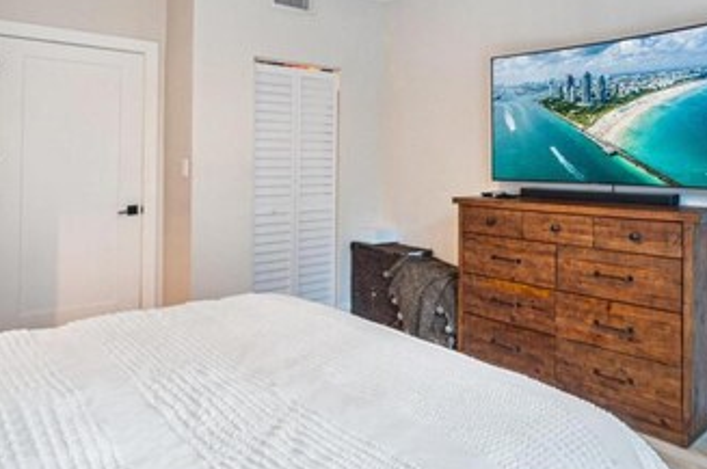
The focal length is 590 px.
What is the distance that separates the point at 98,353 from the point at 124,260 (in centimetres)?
233

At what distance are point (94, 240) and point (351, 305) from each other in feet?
6.09

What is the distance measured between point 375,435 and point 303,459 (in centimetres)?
17

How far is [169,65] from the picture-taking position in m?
4.10

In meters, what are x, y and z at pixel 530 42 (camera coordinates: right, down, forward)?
(1.13, -1.23, 3.53)

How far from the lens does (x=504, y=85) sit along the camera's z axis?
3503 mm

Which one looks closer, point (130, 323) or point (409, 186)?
point (130, 323)

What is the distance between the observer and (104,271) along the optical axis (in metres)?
4.15

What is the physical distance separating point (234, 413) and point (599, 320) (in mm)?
1950

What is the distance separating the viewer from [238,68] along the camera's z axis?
13.0 feet

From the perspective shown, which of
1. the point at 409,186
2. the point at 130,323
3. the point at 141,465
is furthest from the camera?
the point at 409,186

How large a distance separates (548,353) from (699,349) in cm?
72

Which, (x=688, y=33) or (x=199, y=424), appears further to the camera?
(x=688, y=33)

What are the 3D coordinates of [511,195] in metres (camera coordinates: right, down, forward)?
(0.98, -0.25, 3.56)

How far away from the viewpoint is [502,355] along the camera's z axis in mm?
3299

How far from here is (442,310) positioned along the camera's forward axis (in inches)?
146

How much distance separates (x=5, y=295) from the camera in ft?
12.6

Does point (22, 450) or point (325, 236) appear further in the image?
point (325, 236)

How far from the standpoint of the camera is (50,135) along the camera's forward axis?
3866 millimetres

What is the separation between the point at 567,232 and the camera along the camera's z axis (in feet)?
9.49

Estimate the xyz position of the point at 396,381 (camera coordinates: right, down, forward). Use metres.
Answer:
(0.13, 0.39, 1.67)

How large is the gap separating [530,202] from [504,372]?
159 centimetres

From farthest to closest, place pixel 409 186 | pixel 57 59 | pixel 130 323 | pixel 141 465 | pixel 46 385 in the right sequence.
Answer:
pixel 409 186 > pixel 57 59 > pixel 130 323 > pixel 46 385 > pixel 141 465
